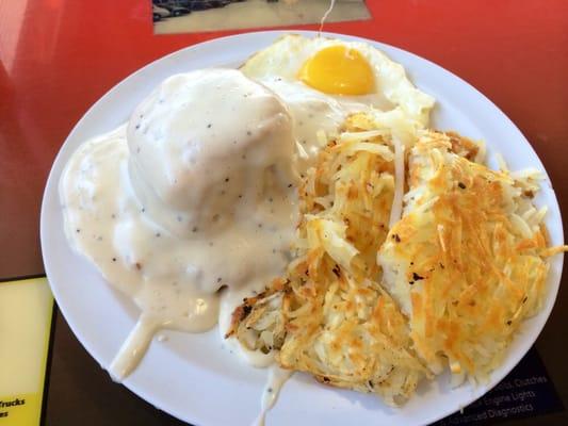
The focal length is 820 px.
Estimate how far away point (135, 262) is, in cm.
37.3
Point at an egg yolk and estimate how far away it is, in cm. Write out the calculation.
Pixel: (338, 71)
Edges: (302, 67), (373, 77)
Apparent span = √((373 - 302)² + (77 - 67)²) = 72 px
Physical span ≈ 3.9 cm
Depth = focal length × physical span / apparent span = 820 × 3.9 / 72 = 44.4 cm
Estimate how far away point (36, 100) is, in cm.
45.9
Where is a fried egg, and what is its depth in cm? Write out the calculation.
Pixel: (333, 85)
Edges: (241, 68), (433, 100)
Apparent span = √((433 - 241)² + (100 - 68)²) = 195 px
Physical span ≈ 10.6 cm
Depth = focal length × physical span / apparent span = 820 × 10.6 / 195 = 44.6 cm
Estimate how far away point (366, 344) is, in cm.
34.5
